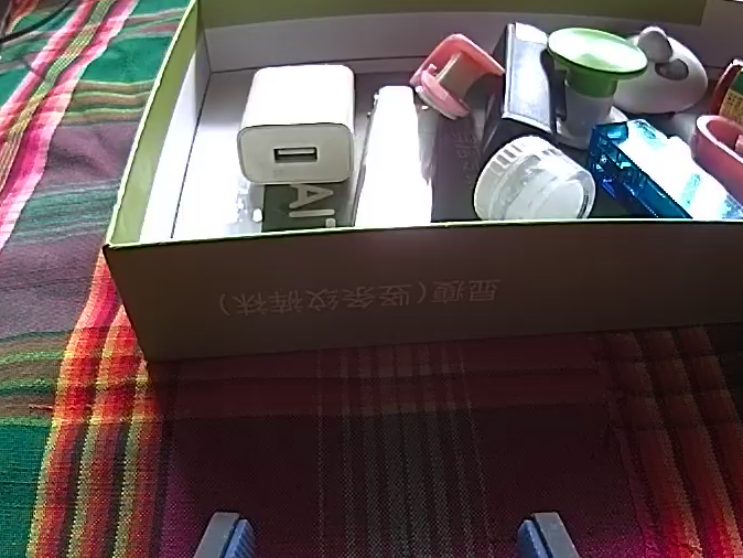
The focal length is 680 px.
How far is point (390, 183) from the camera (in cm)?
17.7
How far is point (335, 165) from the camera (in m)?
0.19
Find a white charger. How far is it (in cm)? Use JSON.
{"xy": [293, 138], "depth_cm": 18.1}
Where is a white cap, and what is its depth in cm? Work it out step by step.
Position in the image: (532, 178)
Edges: (478, 178), (592, 178)
Apparent span = 592 − 478 = 114 px
Physical span ≈ 2.8 cm
Distance = focal length × physical span ÷ apparent span = 680 × 2.8 ÷ 114 = 16.7 cm
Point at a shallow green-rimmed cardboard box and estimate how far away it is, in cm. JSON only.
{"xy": [202, 288], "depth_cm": 13.6}
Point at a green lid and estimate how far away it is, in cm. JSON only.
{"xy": [593, 58], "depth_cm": 18.8}
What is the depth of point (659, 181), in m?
0.17
